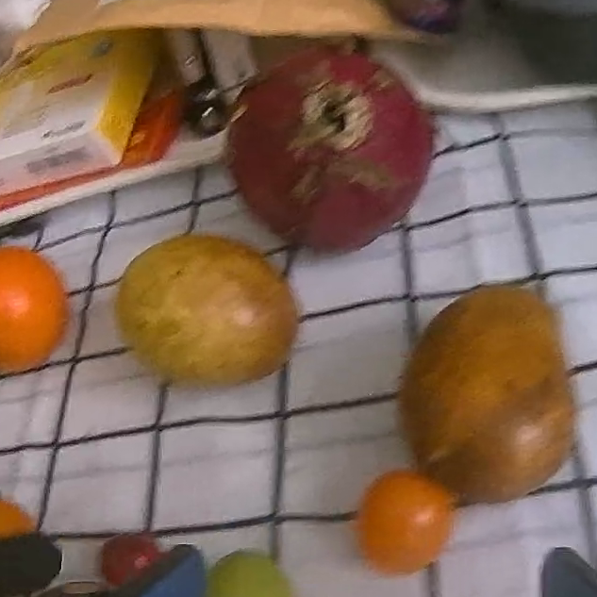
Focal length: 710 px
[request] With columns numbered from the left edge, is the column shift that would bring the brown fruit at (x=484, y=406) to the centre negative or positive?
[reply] negative
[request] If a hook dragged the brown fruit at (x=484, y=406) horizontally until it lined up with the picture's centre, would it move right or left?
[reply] left
